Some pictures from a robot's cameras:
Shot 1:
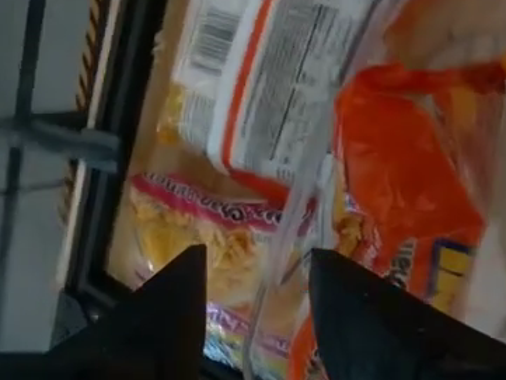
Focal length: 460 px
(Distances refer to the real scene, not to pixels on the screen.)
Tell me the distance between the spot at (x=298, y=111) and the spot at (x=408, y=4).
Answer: about 6.4 cm
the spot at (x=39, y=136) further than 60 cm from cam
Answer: no
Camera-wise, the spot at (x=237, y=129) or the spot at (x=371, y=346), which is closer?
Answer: the spot at (x=371, y=346)
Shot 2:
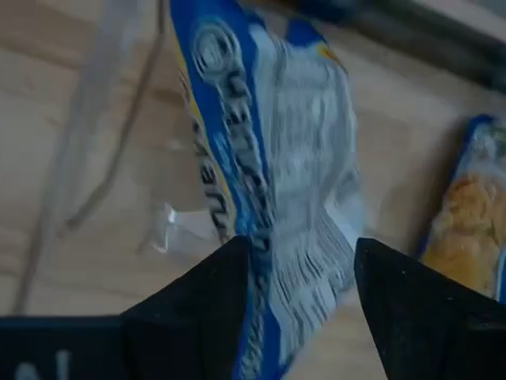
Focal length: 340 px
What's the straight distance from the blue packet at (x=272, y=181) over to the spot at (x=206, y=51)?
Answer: about 4.6 cm
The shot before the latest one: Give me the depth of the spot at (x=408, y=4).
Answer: about 19.6 cm
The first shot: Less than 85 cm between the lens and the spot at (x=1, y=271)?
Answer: no
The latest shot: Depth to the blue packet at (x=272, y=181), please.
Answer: about 11.5 cm
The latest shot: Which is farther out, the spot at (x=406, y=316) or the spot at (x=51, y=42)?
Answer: the spot at (x=51, y=42)
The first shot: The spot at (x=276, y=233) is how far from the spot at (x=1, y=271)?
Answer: about 175.2 cm
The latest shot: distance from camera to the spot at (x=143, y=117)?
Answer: about 18.0 cm
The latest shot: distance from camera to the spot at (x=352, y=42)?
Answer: about 18.5 cm
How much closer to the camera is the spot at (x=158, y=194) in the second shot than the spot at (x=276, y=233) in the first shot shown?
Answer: 3.3 cm
